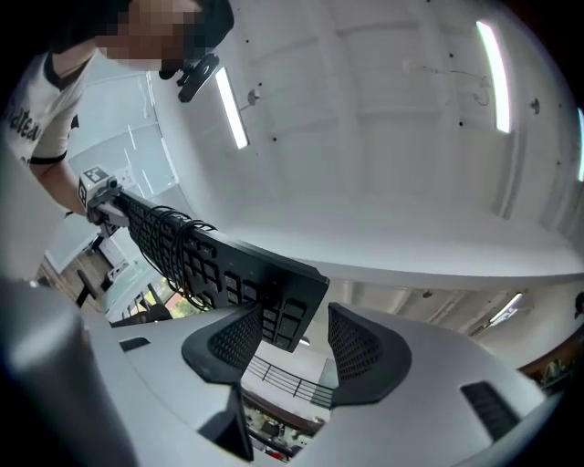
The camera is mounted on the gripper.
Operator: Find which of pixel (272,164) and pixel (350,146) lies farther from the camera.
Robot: Pixel (272,164)
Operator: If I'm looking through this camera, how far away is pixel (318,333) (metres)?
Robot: Around 4.77 metres
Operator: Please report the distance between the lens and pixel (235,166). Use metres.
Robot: Around 2.38 metres
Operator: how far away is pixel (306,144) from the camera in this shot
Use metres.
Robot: Around 1.84 metres
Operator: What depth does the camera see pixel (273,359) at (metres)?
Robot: Around 4.24 metres
